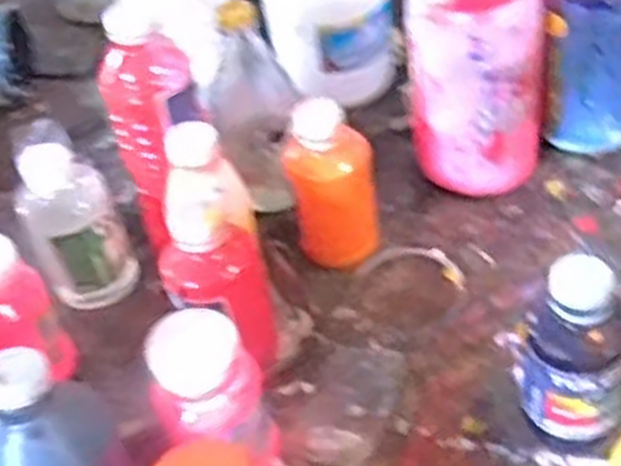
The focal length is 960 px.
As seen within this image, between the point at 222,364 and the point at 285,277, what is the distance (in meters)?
0.170

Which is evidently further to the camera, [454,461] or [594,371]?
[454,461]

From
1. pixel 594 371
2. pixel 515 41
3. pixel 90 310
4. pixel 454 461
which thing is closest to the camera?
pixel 594 371

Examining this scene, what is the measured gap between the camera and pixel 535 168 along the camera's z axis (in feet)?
2.514

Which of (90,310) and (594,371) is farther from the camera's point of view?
(90,310)

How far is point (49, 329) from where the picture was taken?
649 mm

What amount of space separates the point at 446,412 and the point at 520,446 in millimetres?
52

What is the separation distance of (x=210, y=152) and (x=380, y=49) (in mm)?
276

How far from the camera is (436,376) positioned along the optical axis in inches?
25.22

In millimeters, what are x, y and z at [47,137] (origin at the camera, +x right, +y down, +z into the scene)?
(-178, -65, 659)

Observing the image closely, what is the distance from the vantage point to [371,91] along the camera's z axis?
0.880 m

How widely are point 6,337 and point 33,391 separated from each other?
171 mm

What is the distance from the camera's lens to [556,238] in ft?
2.352

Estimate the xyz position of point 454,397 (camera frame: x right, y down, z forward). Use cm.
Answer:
(9.4, 10.8, 62.8)

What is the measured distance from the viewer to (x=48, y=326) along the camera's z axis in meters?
0.649

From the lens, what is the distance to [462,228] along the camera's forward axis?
74.4 centimetres

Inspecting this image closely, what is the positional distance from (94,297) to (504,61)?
352 mm

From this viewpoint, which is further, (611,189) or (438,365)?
(611,189)

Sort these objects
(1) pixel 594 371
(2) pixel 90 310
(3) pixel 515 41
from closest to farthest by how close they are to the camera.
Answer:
(1) pixel 594 371, (3) pixel 515 41, (2) pixel 90 310

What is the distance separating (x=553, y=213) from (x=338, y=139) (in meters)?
0.191

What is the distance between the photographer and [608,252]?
2.299ft

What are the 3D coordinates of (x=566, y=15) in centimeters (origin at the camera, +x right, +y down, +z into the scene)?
(19.0, -16.1, 69.6)

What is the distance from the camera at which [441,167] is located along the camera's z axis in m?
0.758
